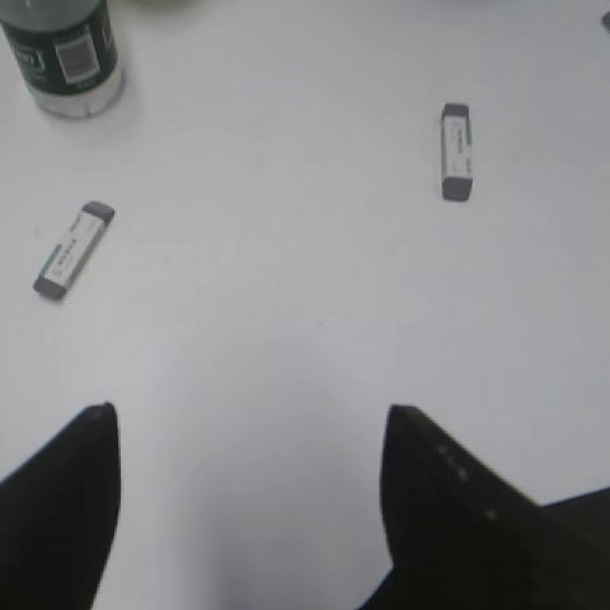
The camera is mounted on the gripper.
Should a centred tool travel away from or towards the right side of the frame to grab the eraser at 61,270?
away from
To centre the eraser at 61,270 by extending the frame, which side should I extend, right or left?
left
